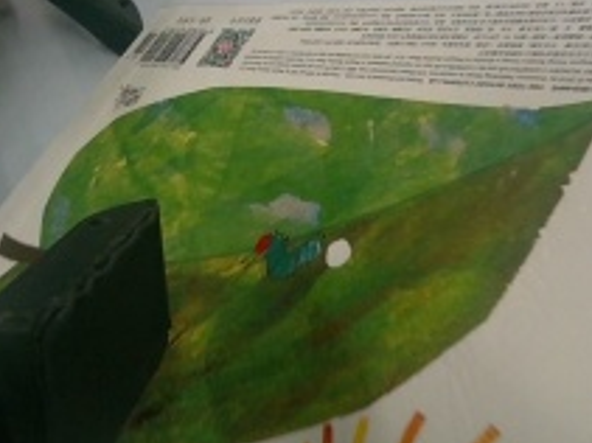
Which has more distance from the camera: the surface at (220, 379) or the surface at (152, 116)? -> the surface at (152, 116)
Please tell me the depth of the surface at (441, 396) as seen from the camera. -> 9 centimeters
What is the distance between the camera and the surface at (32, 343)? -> 6 centimeters
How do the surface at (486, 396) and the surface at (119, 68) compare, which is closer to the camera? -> the surface at (486, 396)
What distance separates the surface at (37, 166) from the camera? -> 19 centimeters
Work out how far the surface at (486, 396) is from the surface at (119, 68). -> 16 centimeters
